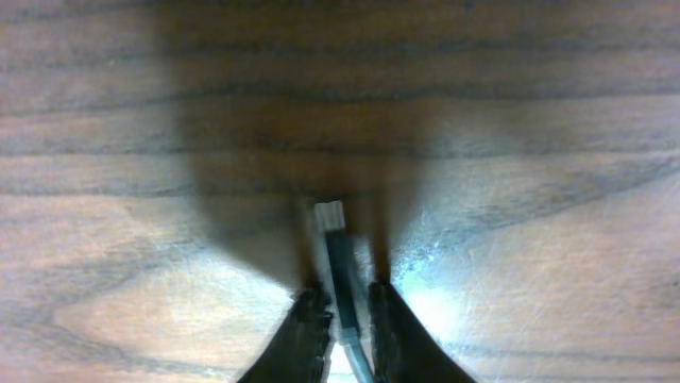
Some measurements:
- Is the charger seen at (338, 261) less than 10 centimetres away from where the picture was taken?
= Yes
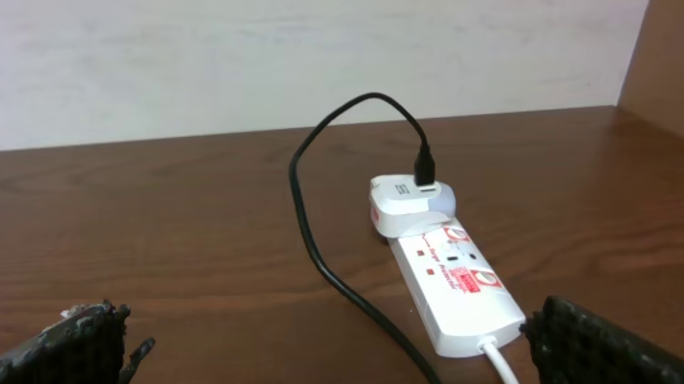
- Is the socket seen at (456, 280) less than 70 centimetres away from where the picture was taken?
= Yes
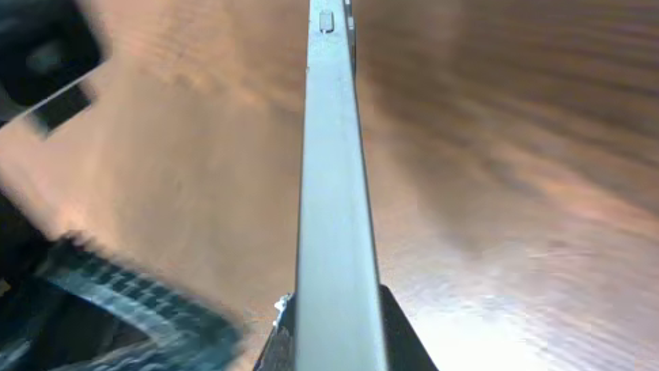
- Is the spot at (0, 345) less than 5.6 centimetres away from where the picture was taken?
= No
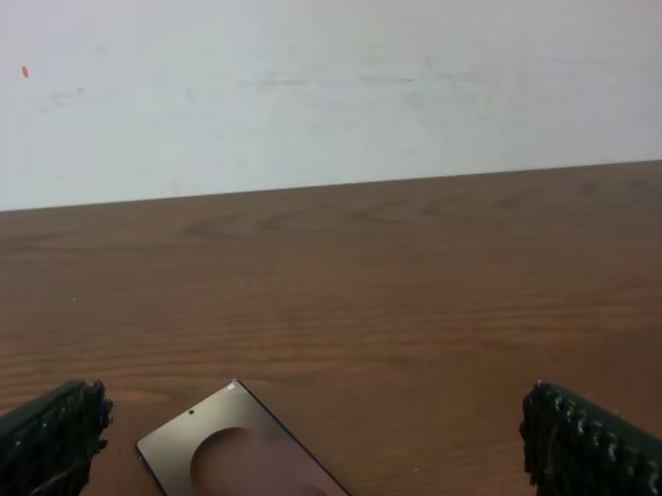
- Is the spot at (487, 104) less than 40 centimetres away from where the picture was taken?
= No
